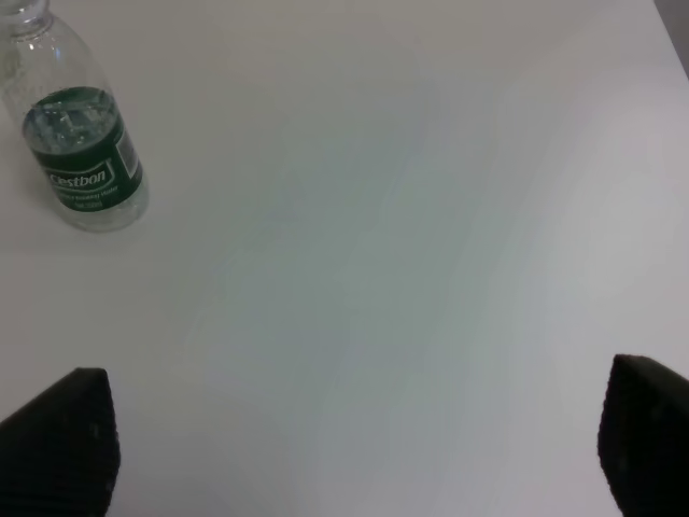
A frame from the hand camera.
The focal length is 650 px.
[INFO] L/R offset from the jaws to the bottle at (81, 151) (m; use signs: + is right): -0.139
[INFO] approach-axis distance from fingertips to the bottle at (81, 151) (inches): 10.2
